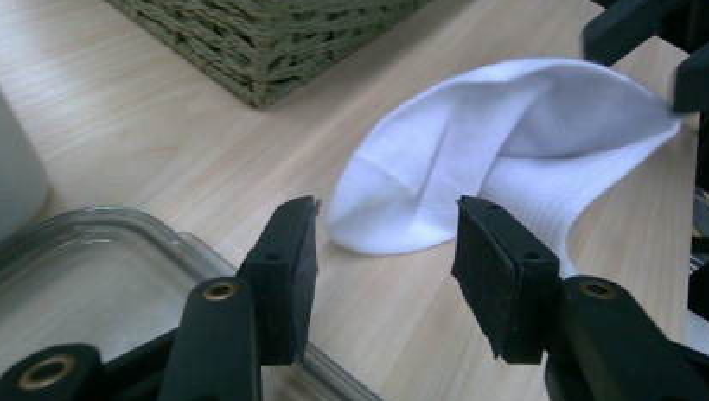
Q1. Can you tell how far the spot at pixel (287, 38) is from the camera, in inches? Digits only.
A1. 6.9

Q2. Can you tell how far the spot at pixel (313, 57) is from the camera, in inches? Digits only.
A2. 7.9

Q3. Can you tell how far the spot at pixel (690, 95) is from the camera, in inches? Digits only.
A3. 5.4

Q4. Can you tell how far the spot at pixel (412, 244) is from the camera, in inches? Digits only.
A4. 6.5

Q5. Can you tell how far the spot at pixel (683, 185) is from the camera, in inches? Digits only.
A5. 9.7

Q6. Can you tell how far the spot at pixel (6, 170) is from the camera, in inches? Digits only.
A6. 4.4

